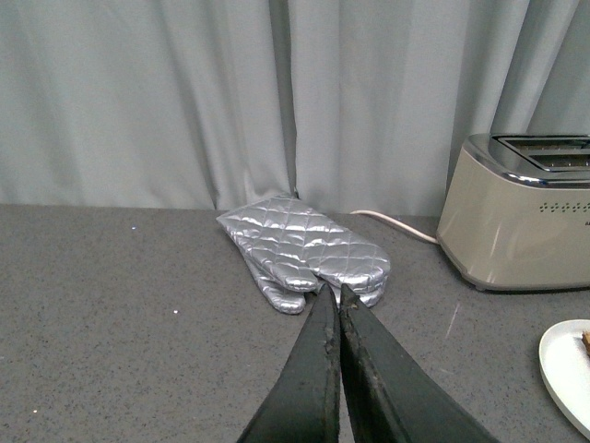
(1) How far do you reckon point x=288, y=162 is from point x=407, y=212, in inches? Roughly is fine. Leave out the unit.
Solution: 10
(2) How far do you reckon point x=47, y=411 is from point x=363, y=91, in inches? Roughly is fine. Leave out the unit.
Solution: 22
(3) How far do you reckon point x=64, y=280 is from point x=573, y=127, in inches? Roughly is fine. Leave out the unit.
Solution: 32
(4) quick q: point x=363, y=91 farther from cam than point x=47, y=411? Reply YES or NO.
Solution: YES
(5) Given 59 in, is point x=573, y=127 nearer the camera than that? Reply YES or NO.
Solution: YES
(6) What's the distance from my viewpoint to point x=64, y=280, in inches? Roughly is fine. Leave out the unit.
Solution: 20
